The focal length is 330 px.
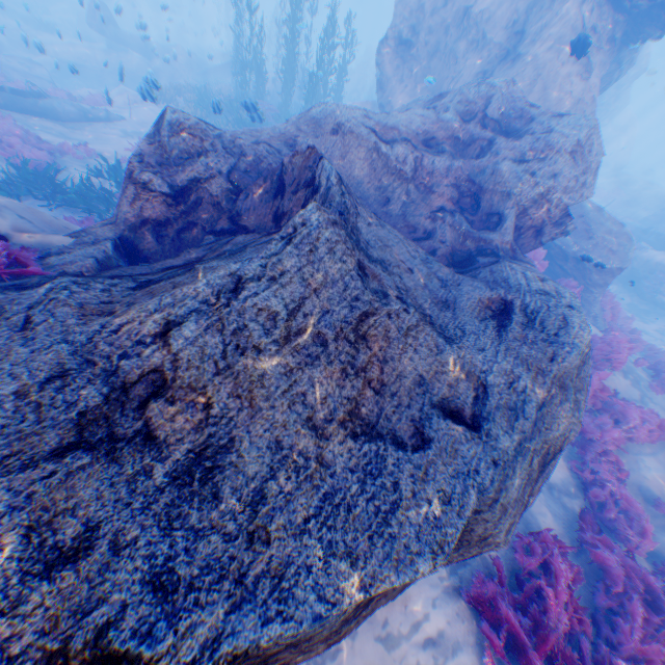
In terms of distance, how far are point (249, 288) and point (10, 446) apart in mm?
2075

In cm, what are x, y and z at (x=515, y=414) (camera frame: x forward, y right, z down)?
(364, 201, 89)

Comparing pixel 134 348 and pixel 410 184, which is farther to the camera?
pixel 410 184

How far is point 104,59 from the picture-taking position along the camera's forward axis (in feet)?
80.2

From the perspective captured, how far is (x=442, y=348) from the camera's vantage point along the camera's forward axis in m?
3.85

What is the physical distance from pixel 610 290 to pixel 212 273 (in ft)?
74.6

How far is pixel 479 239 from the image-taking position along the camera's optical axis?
23.6ft

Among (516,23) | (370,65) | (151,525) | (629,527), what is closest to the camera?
(151,525)

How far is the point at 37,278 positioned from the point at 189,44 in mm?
50950

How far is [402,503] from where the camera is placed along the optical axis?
8.91ft

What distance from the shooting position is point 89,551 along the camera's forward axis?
79.0 inches

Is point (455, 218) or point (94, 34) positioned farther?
point (94, 34)

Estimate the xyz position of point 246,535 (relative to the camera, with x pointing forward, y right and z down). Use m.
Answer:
(2.29, -0.59, 1.40)

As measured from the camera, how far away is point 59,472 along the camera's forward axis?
7.28 ft

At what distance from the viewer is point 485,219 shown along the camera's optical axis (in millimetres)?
7680

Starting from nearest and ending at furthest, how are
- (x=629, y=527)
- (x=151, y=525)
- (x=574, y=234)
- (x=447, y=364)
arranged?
(x=151, y=525), (x=447, y=364), (x=629, y=527), (x=574, y=234)

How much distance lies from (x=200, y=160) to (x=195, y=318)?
13.0 ft

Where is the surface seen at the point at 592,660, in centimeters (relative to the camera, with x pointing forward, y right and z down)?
(447, 350, 441)

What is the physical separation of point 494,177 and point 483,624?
27.0 ft

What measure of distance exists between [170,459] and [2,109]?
1916 centimetres

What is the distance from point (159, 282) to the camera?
3607 millimetres

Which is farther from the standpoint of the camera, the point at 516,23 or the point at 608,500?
the point at 516,23

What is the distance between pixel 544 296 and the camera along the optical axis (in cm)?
471
